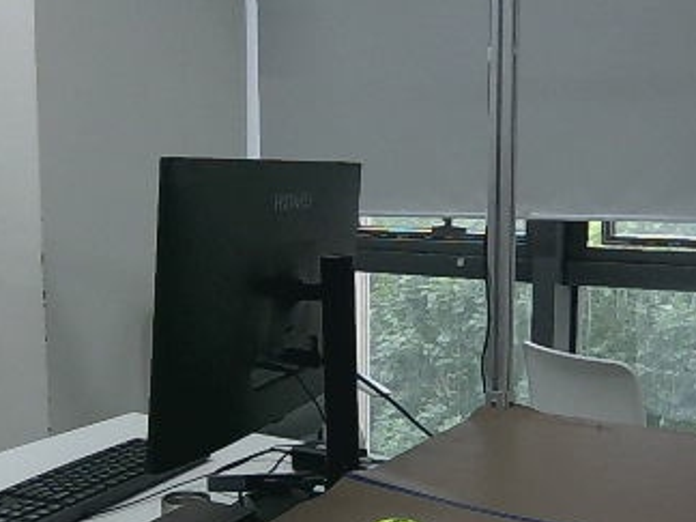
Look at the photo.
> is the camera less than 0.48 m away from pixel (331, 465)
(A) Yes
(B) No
B
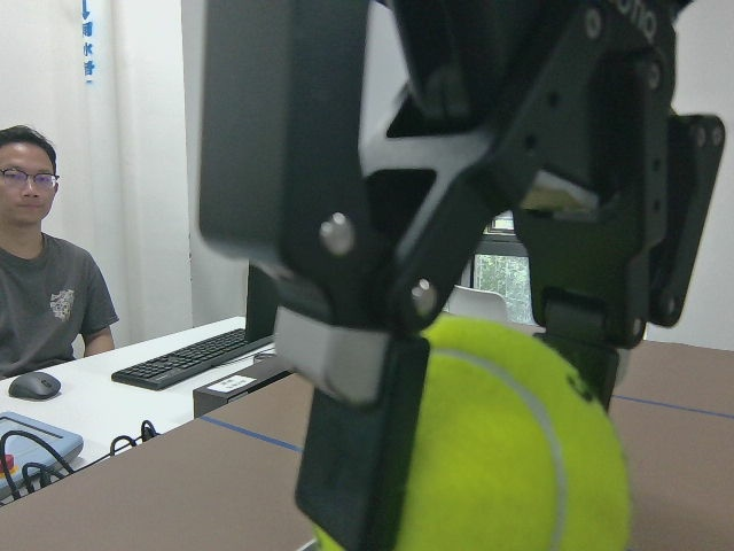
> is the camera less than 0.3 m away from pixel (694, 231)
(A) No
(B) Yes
B
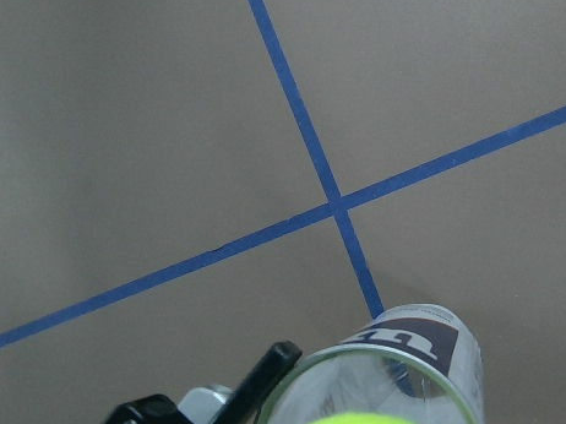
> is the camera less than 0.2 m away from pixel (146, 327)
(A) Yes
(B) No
B
